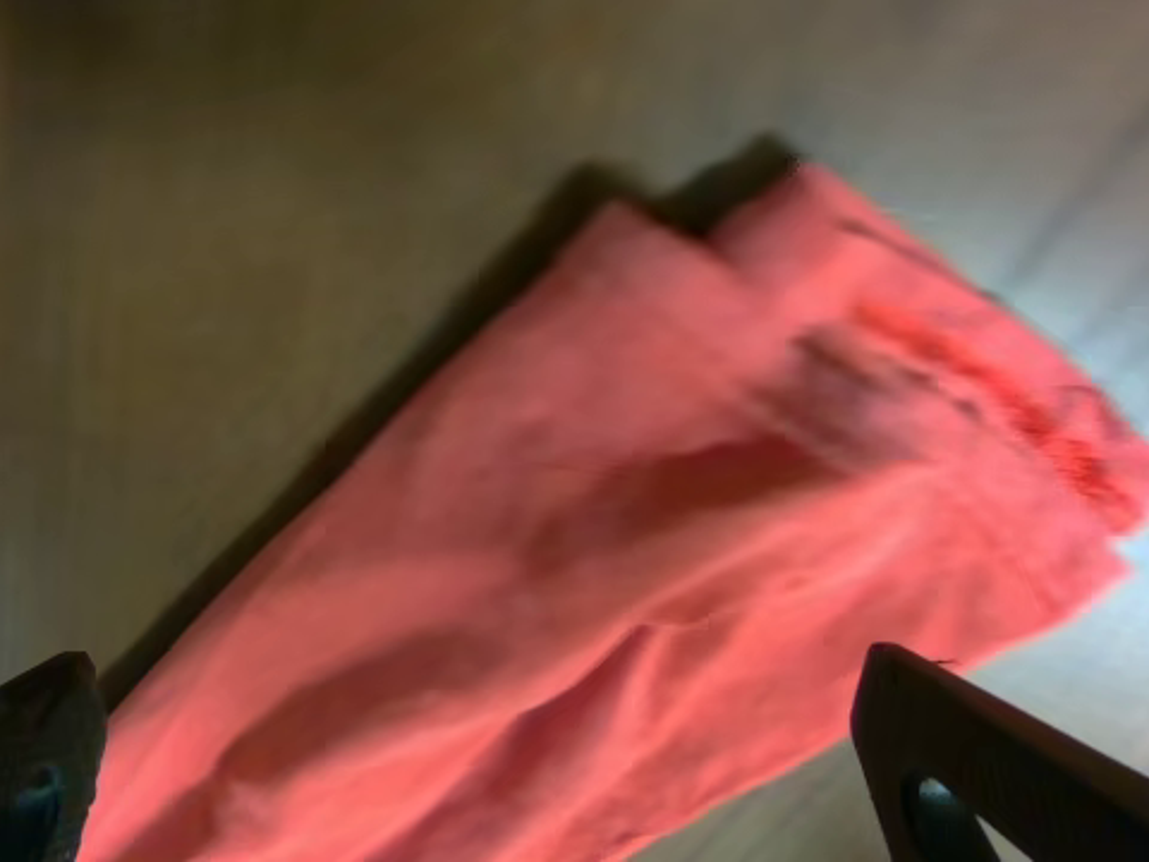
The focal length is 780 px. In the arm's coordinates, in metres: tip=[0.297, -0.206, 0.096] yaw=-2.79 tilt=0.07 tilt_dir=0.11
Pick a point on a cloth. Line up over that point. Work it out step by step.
Cloth: pixel (752, 465)
Where the gripper would land: (501, 400)
Gap right in the picture ~ 0.063 m
Gap up in the picture ~ -0.015 m
Picture right, in the arm's axes = (cos(yaw), sin(yaw)) = (cos(-2.79), sin(-2.79)) = (-0.939, -0.344)
Picture up, in the arm's axes = (-sin(yaw), cos(yaw)) = (0.344, -0.939)
Move = gap right * picture right + gap up * picture up = 0.063 * (-0.939, -0.344) + (-0.015) * (0.344, -0.939) = (-0.064, -0.008) m
Goal = tip + move = (0.297, -0.206) + (-0.064, -0.008) = (0.233, -0.214) m
Length of the move = sqrt((-0.064)**2 + (-0.008)**2) = 0.064 m
Lined up already (within 0.02 m)? 0.064 >= 0.02, so no
